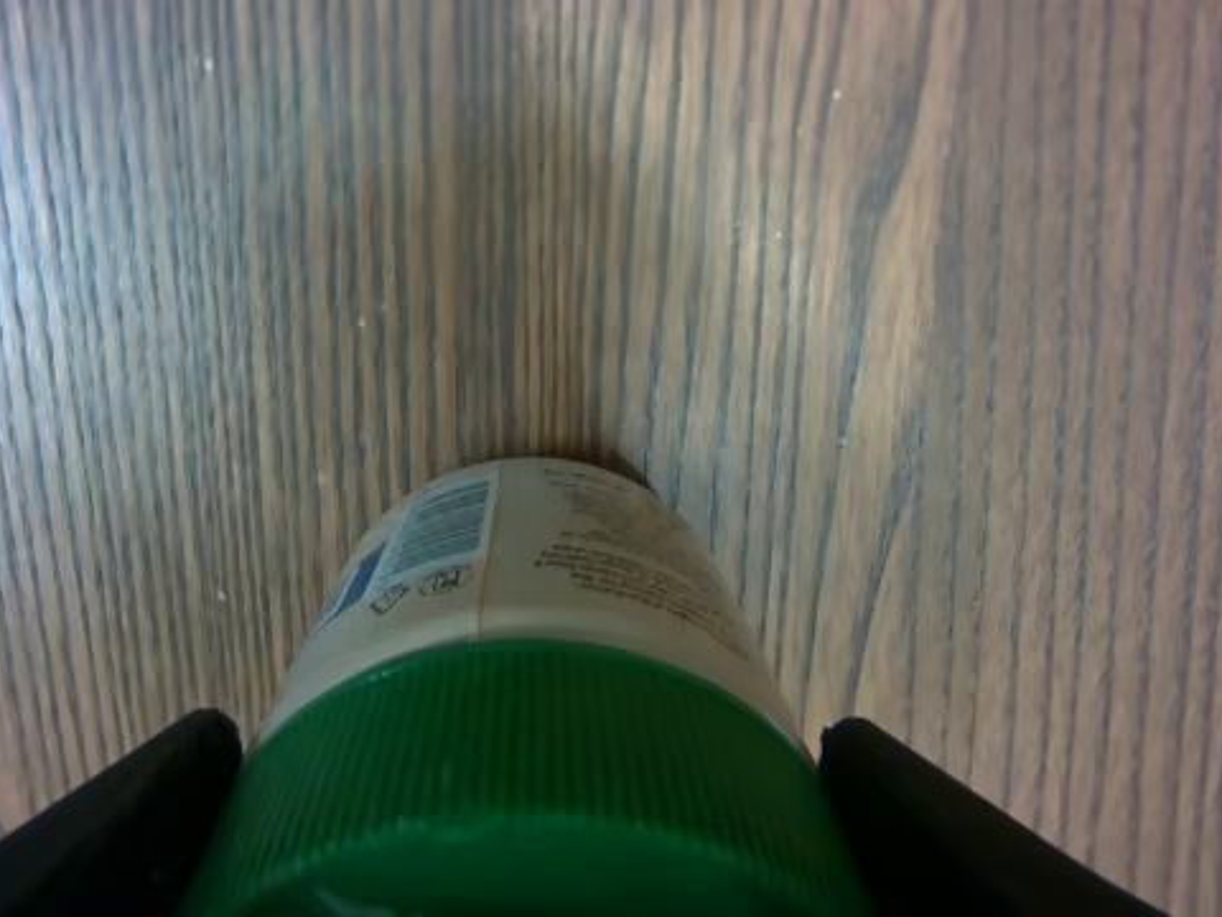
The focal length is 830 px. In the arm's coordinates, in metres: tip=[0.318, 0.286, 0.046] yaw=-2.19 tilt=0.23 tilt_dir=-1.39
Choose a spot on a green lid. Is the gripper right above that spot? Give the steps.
Green lid: pixel (530, 775)
Going straight down, the gripper lands at: (490, 576)
Error right in the image ≈ -0.005 m, ignoring height (the point only appears right of the landing spot because of the viewpoint)
Error up in the image ≈ 0.017 m, ignoring height (the point only appears below the landing spot because of the viewpoint)
Image right, in the arm's axes = (cos(yaw), sin(yaw)) = (cos(-2.19), sin(-2.19)) = (-0.580, -0.814)
Image up, in the arm's axes = (-sin(yaw), cos(yaw)) = (0.814, -0.580)
Move = error right × image right + error up × image up = -0.005 × (-0.580, -0.814) + 0.017 × (0.814, -0.580) = (0.017, -0.006) m
Goal = tip + move = (0.318, 0.286) + (0.017, -0.006) = (0.335, 0.280) m
Distance to move = √(0.017² + (-0.006)²) = 0.018 m
Lined up (within 0.02 m)? 0.018 < 0.02, so yes
